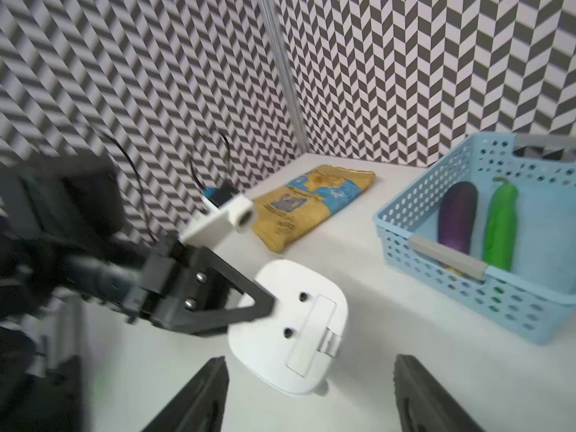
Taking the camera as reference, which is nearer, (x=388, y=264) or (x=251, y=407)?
(x=251, y=407)

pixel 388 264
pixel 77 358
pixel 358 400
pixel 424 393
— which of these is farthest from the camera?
pixel 77 358

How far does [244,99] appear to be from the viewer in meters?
0.70

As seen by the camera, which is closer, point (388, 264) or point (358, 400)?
point (358, 400)

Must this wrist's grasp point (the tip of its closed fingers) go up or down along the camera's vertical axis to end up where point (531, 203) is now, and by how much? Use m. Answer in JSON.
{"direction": "up", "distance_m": 0.072}

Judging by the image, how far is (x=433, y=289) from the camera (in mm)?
297

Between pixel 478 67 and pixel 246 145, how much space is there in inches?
21.77

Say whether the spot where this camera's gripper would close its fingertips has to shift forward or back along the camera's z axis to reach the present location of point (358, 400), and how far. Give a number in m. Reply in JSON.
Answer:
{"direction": "forward", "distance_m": 0.139}

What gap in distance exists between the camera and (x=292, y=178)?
73.6 centimetres

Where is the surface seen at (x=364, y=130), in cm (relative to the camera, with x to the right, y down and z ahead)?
(20.1, -20.8, 63.1)

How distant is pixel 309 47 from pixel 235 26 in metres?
0.20

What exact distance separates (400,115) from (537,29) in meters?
0.23

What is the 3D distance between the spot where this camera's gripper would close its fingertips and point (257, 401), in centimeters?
22.0

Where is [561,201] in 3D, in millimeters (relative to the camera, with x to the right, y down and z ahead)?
(400, -21, 338)

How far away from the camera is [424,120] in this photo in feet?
1.65

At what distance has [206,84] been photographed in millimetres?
628

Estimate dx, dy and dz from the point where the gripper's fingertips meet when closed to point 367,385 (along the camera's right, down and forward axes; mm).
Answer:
(78, 109, 147)

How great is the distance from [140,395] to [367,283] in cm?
33.1

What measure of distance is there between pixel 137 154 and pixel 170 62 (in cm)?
20.7

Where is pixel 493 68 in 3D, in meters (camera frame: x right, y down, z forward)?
(0.331, -0.223, 0.386)

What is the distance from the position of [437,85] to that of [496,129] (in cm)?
12.6

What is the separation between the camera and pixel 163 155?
1.969ft

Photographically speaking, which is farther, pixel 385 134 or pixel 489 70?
pixel 385 134

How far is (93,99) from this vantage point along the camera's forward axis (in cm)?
49.8

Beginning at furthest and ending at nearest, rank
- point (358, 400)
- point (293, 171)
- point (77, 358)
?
point (293, 171) → point (77, 358) → point (358, 400)

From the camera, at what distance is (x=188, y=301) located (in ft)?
0.60

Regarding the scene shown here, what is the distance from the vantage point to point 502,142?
1.278ft
